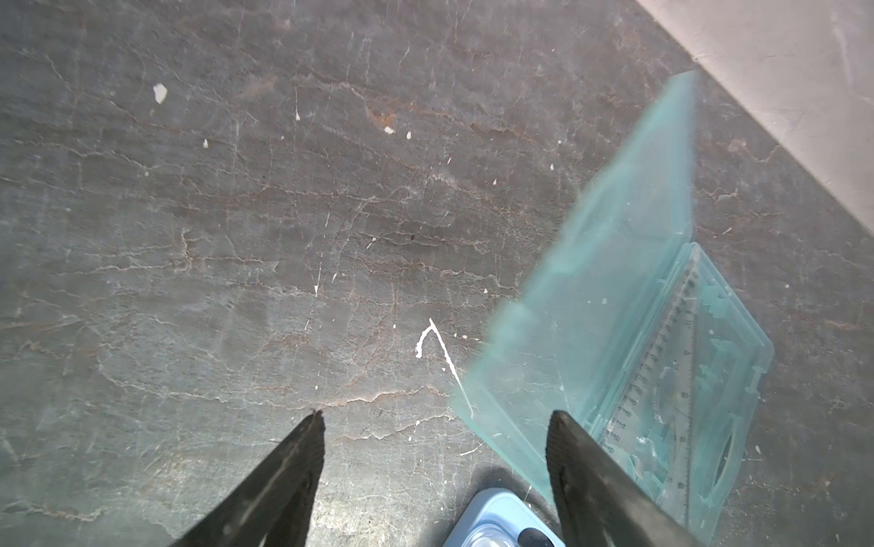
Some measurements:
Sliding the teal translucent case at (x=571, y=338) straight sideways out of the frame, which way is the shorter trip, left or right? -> right
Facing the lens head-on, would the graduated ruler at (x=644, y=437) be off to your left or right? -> left
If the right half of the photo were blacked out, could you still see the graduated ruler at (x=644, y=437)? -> no
